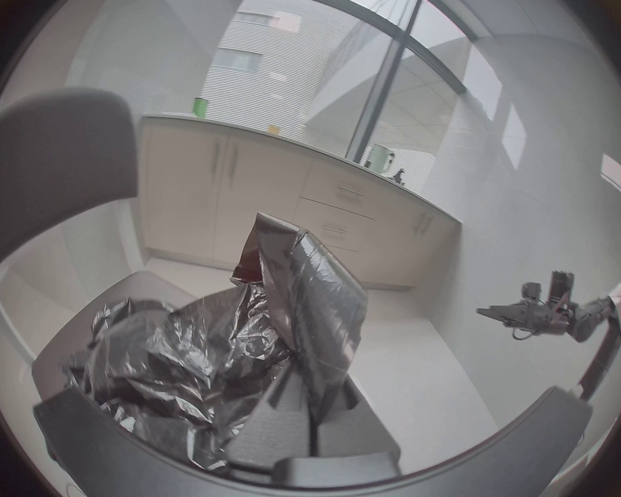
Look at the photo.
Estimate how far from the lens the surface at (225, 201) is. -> about 75.5 cm
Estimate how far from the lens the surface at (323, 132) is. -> about 110.5 cm
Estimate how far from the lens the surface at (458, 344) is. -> about 91.3 cm
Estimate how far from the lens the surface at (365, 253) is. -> about 108.1 cm
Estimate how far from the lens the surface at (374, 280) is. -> about 123.7 cm
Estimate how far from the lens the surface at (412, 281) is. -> about 135.9 cm
